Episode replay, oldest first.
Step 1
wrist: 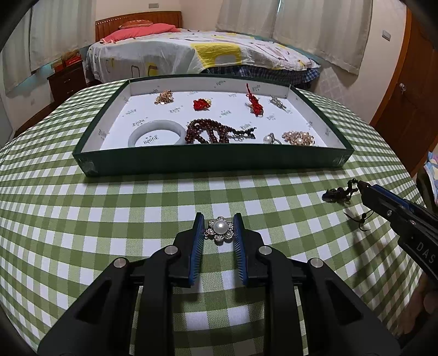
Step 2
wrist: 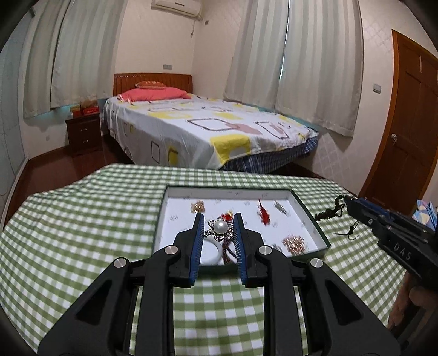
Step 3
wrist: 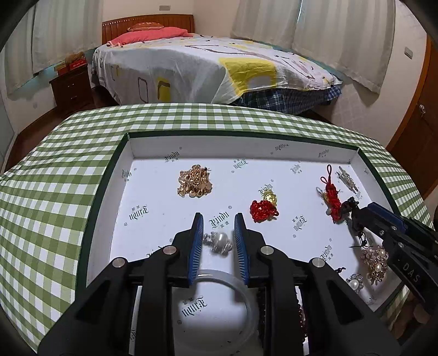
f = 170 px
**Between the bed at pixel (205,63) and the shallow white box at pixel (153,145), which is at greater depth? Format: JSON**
{"estimate": "bed"}

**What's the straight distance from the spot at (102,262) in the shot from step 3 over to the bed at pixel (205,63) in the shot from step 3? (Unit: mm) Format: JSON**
{"estimate_mm": 390}

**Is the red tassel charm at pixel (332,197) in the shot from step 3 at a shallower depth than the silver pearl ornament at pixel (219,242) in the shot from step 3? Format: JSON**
{"estimate": false}

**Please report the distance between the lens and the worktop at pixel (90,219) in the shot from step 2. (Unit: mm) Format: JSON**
{"estimate_mm": 281}

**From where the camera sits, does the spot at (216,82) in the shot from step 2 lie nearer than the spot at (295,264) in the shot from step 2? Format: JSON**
{"estimate": false}

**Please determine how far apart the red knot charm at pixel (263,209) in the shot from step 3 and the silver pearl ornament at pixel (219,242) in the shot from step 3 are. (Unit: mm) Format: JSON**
{"estimate_mm": 48}

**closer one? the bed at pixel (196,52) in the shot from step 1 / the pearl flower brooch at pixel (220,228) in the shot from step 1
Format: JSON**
{"estimate": "pearl flower brooch"}

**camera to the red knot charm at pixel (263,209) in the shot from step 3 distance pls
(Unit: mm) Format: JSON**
{"estimate_mm": 142}

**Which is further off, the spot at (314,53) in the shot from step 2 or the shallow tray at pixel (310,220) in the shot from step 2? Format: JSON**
{"estimate": "spot at (314,53) in the shot from step 2"}

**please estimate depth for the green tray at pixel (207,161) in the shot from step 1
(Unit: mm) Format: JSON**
{"estimate_mm": 152}

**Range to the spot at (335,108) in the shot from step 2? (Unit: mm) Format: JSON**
{"estimate_mm": 1254}

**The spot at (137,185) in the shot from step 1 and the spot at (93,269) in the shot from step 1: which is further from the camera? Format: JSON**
{"estimate": "spot at (137,185) in the shot from step 1"}

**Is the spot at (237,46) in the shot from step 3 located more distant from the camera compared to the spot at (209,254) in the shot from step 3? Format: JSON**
{"estimate": true}

